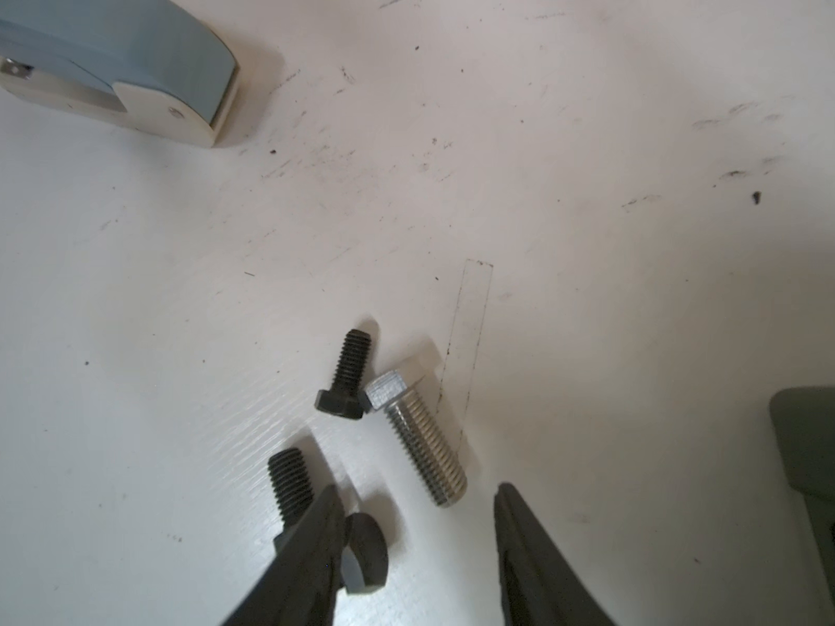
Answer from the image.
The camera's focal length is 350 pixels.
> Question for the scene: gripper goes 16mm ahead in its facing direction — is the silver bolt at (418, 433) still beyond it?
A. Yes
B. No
A. Yes
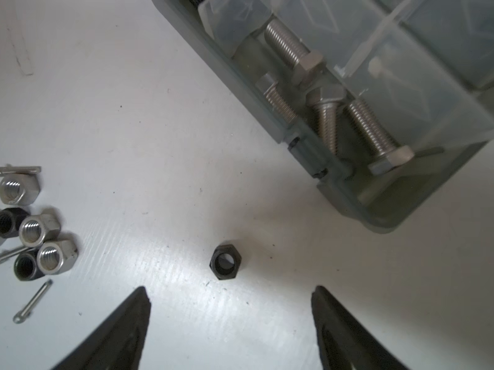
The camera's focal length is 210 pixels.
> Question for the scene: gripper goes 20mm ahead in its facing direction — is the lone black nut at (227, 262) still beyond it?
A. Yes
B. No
A. Yes
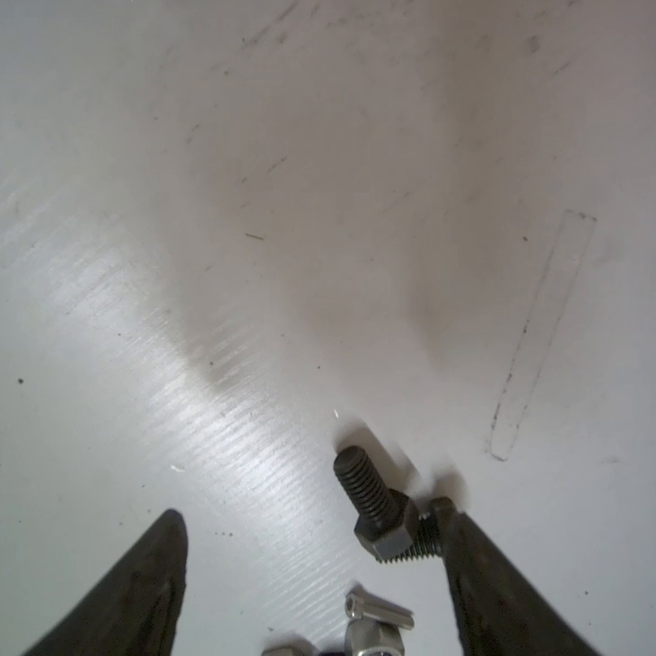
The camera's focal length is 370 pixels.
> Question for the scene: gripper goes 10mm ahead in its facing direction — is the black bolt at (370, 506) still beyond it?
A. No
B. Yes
B. Yes
